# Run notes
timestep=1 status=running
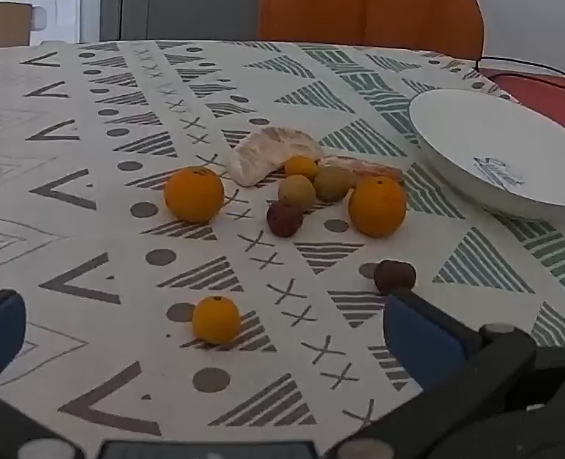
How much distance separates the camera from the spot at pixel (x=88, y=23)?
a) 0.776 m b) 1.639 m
b
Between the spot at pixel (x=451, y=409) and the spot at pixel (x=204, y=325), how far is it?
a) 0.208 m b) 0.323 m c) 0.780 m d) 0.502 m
a
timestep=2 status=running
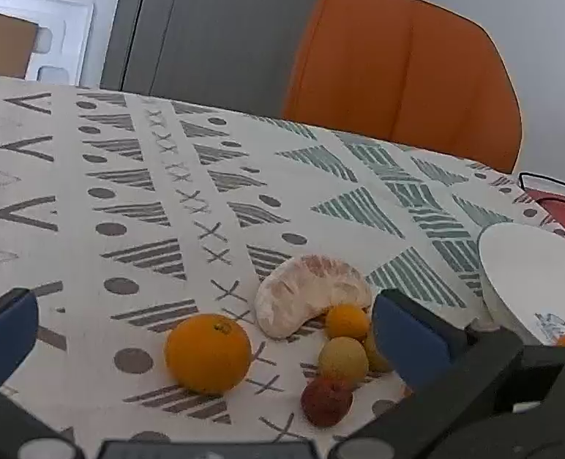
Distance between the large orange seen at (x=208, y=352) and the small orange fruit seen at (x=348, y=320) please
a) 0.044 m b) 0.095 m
b
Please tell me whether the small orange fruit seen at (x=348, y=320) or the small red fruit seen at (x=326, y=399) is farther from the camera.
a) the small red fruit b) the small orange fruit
b
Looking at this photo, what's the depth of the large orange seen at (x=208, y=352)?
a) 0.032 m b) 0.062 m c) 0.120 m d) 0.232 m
d
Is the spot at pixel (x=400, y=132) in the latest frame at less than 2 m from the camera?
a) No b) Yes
b
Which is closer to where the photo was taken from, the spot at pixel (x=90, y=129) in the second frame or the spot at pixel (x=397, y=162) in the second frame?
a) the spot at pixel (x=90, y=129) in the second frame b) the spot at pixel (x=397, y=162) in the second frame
a
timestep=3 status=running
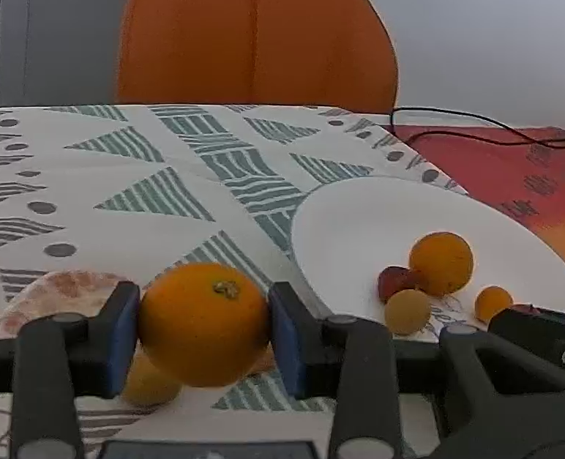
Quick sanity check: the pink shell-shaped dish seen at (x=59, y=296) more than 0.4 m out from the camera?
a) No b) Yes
a
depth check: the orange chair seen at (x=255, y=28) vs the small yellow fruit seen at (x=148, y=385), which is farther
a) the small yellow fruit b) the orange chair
b
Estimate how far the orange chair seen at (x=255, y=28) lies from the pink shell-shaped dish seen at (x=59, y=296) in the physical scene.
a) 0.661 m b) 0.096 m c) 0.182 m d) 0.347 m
a
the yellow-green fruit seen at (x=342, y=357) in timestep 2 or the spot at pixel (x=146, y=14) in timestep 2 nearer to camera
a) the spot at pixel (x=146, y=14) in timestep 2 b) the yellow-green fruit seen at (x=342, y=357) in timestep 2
b
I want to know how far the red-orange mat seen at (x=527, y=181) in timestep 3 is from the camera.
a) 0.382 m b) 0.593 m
b
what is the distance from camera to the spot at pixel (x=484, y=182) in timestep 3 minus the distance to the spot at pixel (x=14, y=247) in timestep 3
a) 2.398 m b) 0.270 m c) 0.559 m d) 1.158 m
b
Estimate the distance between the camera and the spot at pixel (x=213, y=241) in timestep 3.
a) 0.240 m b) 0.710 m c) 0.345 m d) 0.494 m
c
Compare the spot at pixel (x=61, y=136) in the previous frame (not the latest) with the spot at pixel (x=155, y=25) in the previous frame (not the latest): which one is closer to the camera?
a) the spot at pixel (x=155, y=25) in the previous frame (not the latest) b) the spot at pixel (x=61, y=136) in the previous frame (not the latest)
b
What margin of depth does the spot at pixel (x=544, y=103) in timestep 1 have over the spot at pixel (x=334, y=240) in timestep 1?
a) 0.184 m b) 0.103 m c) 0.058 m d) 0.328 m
d
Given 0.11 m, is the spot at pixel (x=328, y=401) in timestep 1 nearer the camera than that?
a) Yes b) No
b
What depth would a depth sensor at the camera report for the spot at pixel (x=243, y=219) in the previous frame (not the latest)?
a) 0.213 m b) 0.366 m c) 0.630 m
b
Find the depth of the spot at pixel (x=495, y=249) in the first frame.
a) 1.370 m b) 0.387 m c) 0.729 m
b
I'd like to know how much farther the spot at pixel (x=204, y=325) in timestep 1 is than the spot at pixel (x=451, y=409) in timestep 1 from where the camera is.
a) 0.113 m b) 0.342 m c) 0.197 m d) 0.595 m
c
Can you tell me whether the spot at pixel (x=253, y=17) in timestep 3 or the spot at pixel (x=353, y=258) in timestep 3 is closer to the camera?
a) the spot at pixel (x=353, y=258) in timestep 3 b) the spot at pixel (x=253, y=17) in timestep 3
a
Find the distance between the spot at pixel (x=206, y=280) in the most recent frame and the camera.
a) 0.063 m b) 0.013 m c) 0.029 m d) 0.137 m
d
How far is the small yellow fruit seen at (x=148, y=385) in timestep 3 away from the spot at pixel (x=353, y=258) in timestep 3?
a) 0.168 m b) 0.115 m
a
